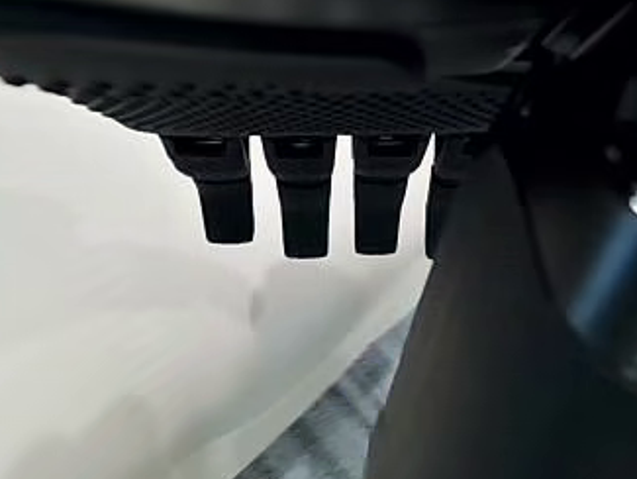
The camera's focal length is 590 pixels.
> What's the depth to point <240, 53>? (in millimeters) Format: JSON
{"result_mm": 61}
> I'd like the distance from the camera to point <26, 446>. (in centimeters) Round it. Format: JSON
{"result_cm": 23}
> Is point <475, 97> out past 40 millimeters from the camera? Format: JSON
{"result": true}
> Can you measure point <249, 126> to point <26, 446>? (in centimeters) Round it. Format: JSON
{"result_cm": 19}
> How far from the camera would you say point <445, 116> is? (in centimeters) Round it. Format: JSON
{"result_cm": 8}
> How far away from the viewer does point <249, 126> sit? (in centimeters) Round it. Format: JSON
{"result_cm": 9}
